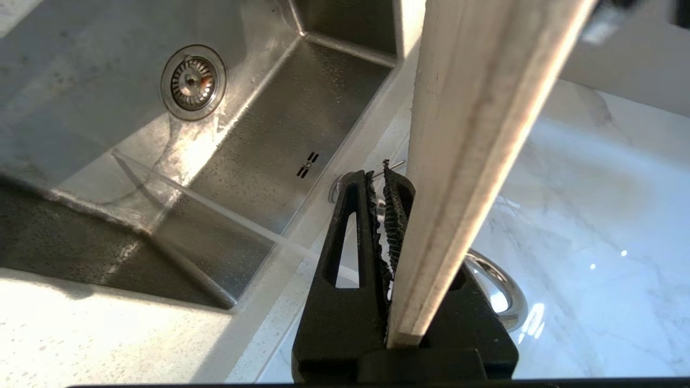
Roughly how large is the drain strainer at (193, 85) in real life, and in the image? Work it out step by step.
Actual size ≈ 11.1 cm
Edges: (193, 45), (193, 119)
Size in the image = 119 − 45 = 74 px
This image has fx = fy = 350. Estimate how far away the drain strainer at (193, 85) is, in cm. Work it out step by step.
Distance from the camera = focal length × actual size ÷ size in the image = 350 × 11.1 ÷ 74 = 52.5 cm
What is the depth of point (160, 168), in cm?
53.8
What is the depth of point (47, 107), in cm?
38.6
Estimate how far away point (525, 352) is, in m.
0.50
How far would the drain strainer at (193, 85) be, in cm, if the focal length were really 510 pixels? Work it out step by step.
Distance from the camera = focal length × actual size ÷ size in the image = 510 × 11.1 ÷ 74 = 76.5 cm
